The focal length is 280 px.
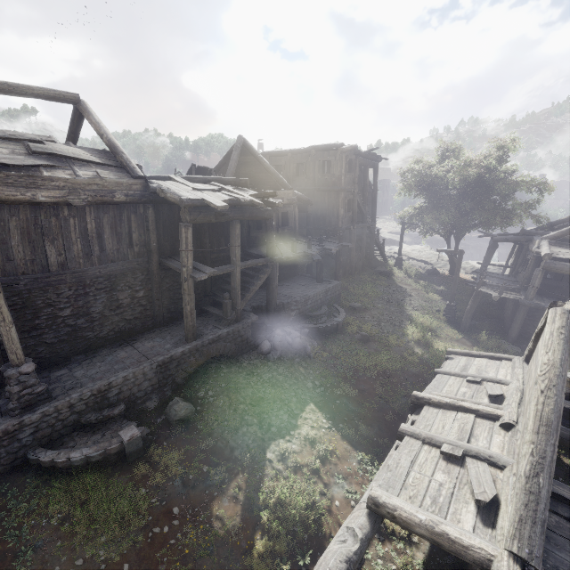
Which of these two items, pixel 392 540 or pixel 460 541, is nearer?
pixel 460 541

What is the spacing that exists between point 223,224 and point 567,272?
17996mm

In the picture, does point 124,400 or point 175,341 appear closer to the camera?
point 124,400

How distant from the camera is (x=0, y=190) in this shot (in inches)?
302

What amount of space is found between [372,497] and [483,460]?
277 cm

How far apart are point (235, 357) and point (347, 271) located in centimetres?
1417

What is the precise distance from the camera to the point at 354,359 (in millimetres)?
13539

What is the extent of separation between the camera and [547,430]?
17.0 feet

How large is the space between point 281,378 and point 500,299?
2105 centimetres

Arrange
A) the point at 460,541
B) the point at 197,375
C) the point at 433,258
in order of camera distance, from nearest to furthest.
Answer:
the point at 460,541 → the point at 197,375 → the point at 433,258

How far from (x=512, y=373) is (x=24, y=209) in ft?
53.3

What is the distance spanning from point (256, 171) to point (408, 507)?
18.3 meters

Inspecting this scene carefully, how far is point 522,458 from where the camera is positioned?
511 centimetres

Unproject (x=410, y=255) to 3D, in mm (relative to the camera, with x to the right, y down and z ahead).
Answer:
(16465, -3926, 37500)

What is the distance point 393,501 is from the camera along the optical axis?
5492mm

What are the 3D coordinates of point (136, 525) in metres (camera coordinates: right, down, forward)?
(-3.36, 5.45, 6.45)

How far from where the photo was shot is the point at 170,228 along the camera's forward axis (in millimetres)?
11750

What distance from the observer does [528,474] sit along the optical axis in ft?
15.9

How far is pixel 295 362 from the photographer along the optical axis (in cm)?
1270

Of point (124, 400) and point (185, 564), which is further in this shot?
point (124, 400)

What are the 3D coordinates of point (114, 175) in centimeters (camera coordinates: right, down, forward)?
(-602, -388, 1006)

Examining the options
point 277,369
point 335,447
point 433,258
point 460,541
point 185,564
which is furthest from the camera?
point 433,258

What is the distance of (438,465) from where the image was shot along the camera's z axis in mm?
6383
